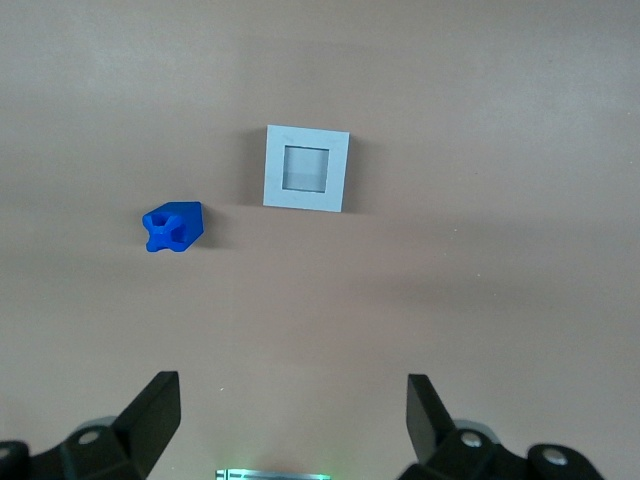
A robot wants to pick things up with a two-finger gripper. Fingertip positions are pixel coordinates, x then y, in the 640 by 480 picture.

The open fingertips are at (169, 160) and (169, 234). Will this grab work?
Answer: No

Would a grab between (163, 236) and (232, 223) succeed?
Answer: No

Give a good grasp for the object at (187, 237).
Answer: [[164, 202], [170, 254]]

